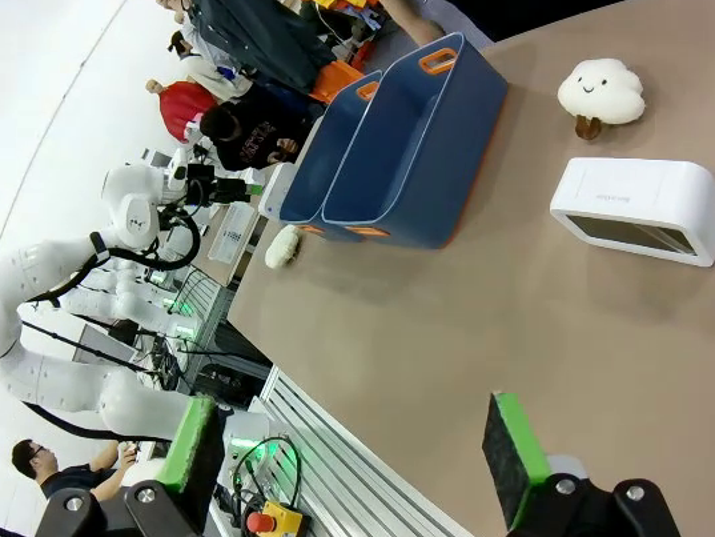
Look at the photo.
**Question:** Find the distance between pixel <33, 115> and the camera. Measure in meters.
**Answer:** Close to 4.184 meters.

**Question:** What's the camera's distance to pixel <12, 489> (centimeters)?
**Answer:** It's roughly 388.6 centimeters from the lens.

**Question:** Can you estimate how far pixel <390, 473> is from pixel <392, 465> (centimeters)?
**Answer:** I'd say 23.8 centimeters.

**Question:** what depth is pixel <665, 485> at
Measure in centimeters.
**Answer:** Depth: 25.6 centimeters.

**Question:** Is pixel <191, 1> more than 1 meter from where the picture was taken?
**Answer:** yes

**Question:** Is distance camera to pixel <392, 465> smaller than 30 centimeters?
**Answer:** no

